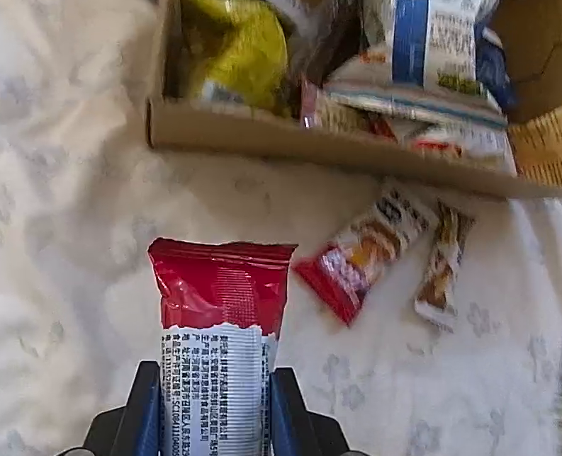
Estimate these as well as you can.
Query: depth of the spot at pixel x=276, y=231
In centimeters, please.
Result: 24.0 centimetres
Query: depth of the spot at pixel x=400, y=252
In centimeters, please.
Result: 25.0 centimetres
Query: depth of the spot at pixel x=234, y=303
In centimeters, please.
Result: 11.1 centimetres
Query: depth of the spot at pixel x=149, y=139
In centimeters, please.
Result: 23.0 centimetres
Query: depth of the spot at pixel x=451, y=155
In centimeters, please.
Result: 23.4 centimetres
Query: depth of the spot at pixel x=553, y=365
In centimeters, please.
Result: 26.1 centimetres
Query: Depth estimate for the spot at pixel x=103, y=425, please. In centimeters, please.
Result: 8.2 centimetres
